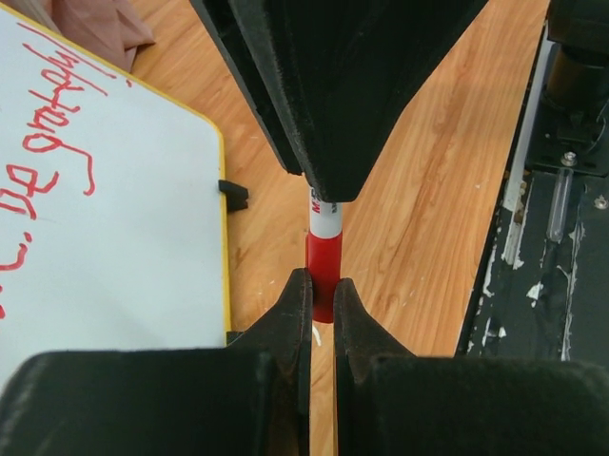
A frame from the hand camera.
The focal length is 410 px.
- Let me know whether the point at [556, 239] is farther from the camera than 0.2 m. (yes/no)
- yes
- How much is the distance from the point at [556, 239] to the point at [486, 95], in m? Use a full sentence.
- The distance separating the point at [556, 239] and the point at [486, 95] is roughly 0.195 m.
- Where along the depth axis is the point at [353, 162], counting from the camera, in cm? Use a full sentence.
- Along the camera's viewing axis, the point at [353, 162] is 10.1 cm out.
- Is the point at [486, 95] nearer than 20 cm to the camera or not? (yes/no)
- no
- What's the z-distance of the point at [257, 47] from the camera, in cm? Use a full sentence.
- The distance between the lens and the point at [257, 47] is 7.4 cm.
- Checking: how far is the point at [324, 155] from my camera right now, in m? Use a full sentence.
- From the lens, the point at [324, 155] is about 0.094 m away.
